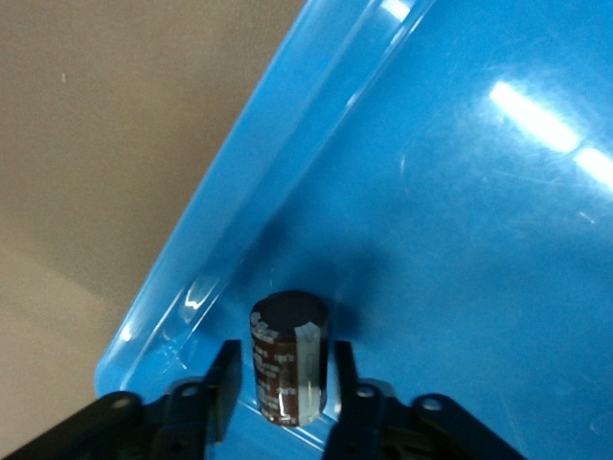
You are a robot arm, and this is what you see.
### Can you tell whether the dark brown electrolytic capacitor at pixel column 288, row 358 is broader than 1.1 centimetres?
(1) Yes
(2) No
(1)

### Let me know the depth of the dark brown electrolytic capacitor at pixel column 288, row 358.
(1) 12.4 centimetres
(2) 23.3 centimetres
(1)

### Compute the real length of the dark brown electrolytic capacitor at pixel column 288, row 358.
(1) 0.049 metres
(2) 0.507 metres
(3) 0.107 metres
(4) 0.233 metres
(1)

